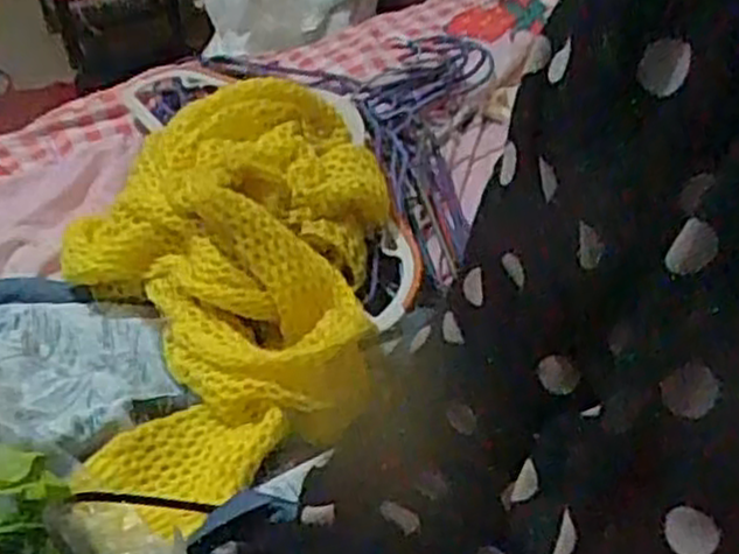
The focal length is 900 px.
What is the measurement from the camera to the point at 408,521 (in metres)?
0.288

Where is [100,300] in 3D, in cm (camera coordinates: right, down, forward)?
(-19.0, 1.6, 62.8)

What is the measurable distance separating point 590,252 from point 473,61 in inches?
24.57

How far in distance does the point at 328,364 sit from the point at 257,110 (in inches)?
10.08

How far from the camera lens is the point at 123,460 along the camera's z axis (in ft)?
1.638

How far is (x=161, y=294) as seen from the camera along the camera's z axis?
595 mm

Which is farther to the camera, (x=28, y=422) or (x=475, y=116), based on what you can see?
(x=475, y=116)

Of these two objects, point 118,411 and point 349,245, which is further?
point 349,245

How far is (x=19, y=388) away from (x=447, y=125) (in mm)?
426

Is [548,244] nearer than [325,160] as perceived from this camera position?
Yes

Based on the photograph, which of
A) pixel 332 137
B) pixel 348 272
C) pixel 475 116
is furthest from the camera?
pixel 475 116

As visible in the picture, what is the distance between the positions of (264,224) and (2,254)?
9.60 inches

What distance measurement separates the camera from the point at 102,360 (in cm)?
58.0

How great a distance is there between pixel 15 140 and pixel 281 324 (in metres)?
0.420

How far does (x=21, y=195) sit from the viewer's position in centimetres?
77.2

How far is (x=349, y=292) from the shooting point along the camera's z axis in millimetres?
595

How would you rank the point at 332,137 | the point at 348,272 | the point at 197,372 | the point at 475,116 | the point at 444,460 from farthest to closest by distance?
the point at 475,116
the point at 332,137
the point at 348,272
the point at 197,372
the point at 444,460

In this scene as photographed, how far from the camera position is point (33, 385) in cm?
55.3

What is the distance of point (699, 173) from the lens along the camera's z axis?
0.207 meters

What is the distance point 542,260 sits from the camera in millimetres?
248

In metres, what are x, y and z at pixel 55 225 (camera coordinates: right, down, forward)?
(-0.259, -0.042, 0.733)

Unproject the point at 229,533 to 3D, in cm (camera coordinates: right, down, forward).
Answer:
(-6.9, 12.7, 43.9)

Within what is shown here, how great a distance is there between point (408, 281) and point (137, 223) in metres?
0.192
